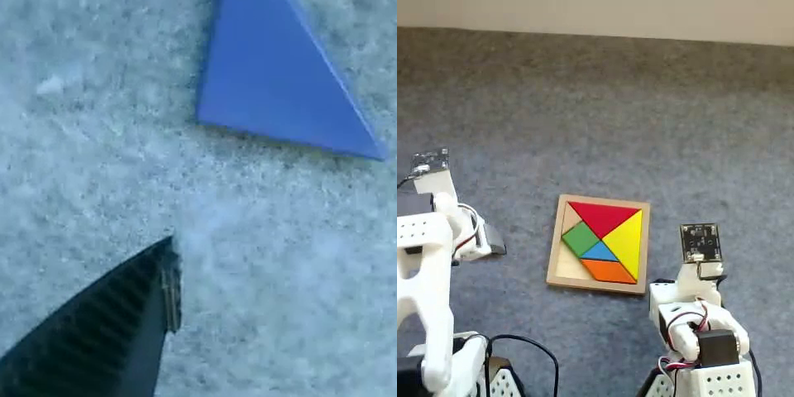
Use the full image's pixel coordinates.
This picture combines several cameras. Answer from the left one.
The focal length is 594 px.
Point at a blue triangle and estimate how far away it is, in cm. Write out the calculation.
Position in the image: (273, 70)
Endpoints: (196, 103), (311, 34)
Span in pixels = sqrt((311 - 196)^2 + (103 - 34)^2) = 134 px
Real span ≈ 3.0 cm
Distance = focal length * real span / span in pixels = 594 * 3.0 / 134 = 13.3 cm
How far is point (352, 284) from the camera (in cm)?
16.5
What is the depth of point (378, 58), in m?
0.14
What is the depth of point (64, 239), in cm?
16.0
